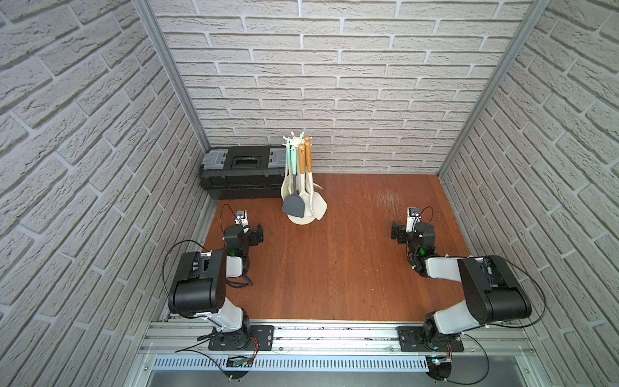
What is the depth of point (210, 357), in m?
0.716
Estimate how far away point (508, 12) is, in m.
0.731
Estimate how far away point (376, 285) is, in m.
0.870
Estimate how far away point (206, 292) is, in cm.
45.9
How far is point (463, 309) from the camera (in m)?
0.541
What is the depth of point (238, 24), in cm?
75.5
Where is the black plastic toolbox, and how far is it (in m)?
(225, 173), 0.985 m
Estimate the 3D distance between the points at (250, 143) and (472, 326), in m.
1.056
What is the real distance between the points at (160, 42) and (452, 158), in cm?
128.7
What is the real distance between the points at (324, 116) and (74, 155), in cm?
80.6
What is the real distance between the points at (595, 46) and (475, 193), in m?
0.566
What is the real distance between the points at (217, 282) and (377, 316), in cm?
58.2
